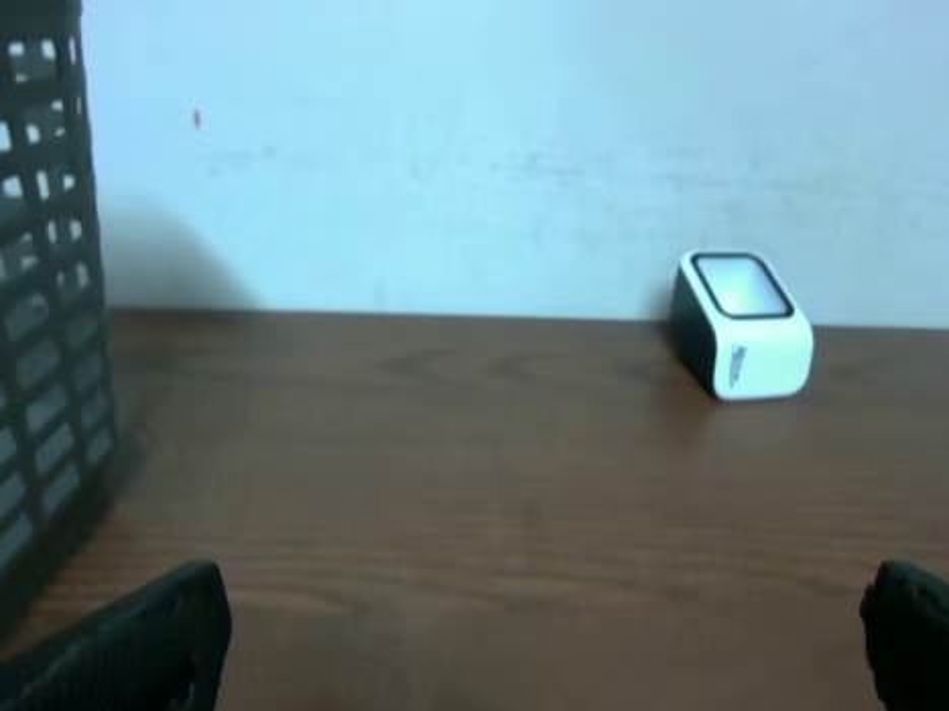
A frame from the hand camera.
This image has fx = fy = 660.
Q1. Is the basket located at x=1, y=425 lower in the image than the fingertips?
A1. No.

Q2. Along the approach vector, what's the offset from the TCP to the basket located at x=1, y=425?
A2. The forward offset of the basket located at x=1, y=425 from the gripper's fingertips along the gripper's axis is 15.3 cm.

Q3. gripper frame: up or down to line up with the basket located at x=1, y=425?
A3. To aim directly at the basket located at x=1, y=425, the end effector must shift, in its own frame, down.

